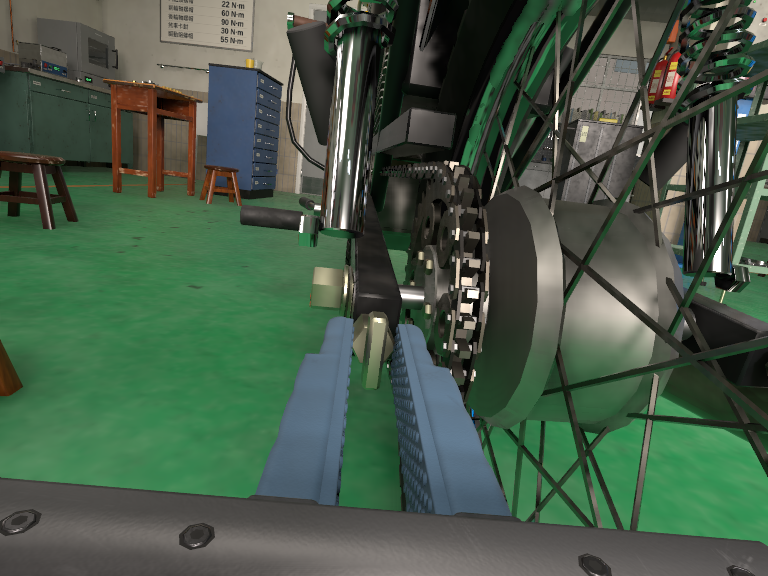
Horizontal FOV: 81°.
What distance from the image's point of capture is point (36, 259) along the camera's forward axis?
1.347 m

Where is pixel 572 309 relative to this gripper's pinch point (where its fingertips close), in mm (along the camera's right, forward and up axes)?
(98, 16, 16)

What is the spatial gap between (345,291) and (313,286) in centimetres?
1.9

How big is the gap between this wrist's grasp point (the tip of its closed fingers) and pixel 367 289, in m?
0.037

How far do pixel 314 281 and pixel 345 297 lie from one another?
20 millimetres

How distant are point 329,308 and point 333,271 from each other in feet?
0.074

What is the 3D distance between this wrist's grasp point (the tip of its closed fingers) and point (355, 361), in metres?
0.731

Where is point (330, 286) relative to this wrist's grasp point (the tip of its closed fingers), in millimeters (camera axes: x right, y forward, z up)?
(-26, 56, 27)

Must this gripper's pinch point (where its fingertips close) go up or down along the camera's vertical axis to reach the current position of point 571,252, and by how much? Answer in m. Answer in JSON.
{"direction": "up", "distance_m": 0.043}

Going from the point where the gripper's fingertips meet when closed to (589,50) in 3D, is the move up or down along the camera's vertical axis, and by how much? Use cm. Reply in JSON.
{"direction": "up", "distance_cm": 15.6}

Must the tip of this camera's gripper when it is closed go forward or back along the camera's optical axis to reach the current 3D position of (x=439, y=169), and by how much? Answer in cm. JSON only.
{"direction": "forward", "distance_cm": 4.2}

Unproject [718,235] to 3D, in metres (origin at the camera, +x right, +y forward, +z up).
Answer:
(0.140, 0.189, 0.022)

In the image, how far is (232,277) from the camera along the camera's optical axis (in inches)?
56.30

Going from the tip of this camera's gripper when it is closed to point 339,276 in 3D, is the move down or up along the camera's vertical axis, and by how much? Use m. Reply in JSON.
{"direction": "up", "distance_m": 0.033}

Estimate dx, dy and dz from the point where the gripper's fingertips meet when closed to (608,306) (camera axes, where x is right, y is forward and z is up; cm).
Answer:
(11.7, 1.8, 1.7)

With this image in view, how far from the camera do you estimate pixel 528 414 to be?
25.6 centimetres

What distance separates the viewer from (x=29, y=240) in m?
1.561

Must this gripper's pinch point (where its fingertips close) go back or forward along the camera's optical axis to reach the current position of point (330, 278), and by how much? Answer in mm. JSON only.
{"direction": "forward", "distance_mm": 60}

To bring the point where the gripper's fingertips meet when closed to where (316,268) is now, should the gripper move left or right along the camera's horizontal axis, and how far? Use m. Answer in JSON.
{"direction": "left", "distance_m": 0.035}

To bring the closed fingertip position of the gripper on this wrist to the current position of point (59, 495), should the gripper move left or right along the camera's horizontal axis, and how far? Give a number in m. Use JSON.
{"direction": "left", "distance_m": 0.044}
